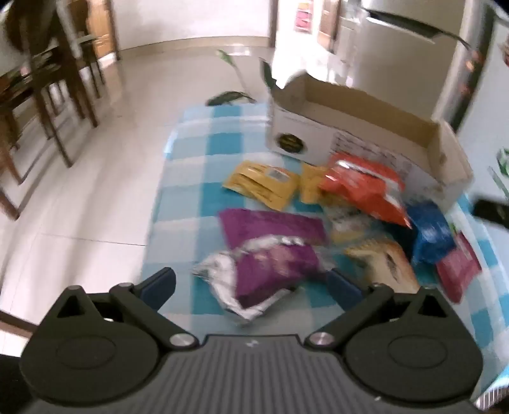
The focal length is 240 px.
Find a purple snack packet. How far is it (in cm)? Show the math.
Location: (242, 224)
Opposite edges: (223, 229), (322, 224)
Apparent size = √((322 − 223)² + (229 − 224)²) = 99 px
True size ≈ 10.9 cm
Depth = focal length × true size ÷ apparent size = 240 × 10.9 ÷ 99 = 26.4 cm
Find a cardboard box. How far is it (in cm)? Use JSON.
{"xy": [425, 153], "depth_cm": 34.2}
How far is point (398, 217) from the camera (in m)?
0.207
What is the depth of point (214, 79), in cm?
144.8
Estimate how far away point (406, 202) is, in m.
0.265
